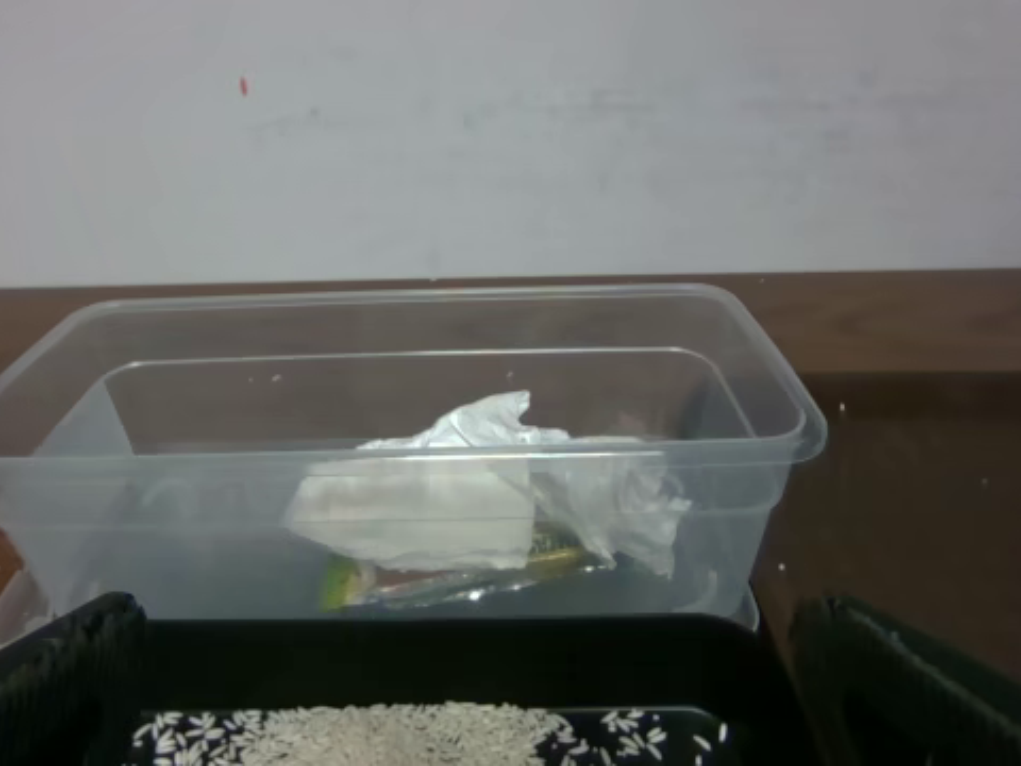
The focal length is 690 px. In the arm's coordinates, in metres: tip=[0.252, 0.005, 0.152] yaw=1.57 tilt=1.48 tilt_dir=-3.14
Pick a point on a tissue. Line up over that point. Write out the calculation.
Tissue: at (475, 488)
Going straight down, the gripper lands: below the image
Error right in the image: about 0.001 m
Error up in the image: about 0.125 m
Image right, in the arm's axes = (cos(yaw), sin(yaw)) = (cos(1.57), sin(1.57)) = (0.001, 1.000)
Image up, in the arm's axes = (-sin(yaw), cos(yaw)) = (-1.000, 0.001)
Move = error right * image right + error up * image up = 0.001 * (0.001, 1.000) + 0.125 * (-1.000, 0.001) = (-0.125, 0.001) m
Goal = tip + move = (0.252, 0.005) + (-0.125, 0.001) = (0.127, 0.006) m
Distance to move = sqrt((-0.125)^2 + 0.001^2) = 0.125 m
Lined up to begin with (within 0.02 m)? 0.125 >= 0.02, so no
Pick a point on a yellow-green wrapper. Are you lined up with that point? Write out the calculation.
Yellow-green wrapper: at (445, 584)
Going straight down, the gripper lands: below the image
Error right in the image: about -0.011 m
Error up in the image: about 0.125 m
Image right, in the arm's axes = (cos(yaw), sin(yaw)) = (cos(1.57), sin(1.57)) = (0.001, 1.000)
Image up, in the arm's axes = (-sin(yaw), cos(yaw)) = (-1.000, 0.001)
Move = error right * image right + error up * image up = -0.011 * (0.001, 1.000) + 0.125 * (-1.000, 0.001) = (-0.125, -0.011) m
Goal = tip + move = (0.252, 0.005) + (-0.125, -0.011) = (0.127, -0.006) m
Distance to move = sqrt((-0.125)^2 + (-0.011)^2) = 0.125 m
Lined up (within 0.02 m)? 0.125 >= 0.02, so no
